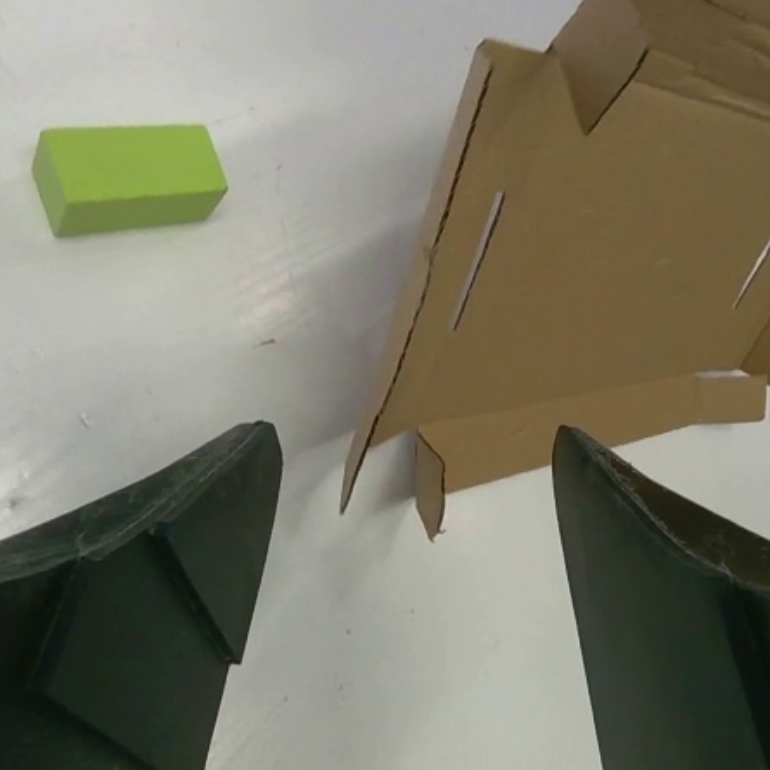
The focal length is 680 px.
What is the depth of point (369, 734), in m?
0.220
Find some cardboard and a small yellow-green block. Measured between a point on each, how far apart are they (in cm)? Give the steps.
Cardboard: pixel (672, 194), depth ≈ 26.2 cm
Small yellow-green block: pixel (102, 177), depth ≈ 20.0 cm
Offset in the image plane ≈ 19.1 cm
Depth offset = 26.2 − 20.0 = 6.2 cm
Straight-line distance = √(offset in the image plane² + depth offset²) = √(19.1² + 6.2²) = 20.1 cm
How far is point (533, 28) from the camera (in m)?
0.401
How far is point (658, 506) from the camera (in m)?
0.096
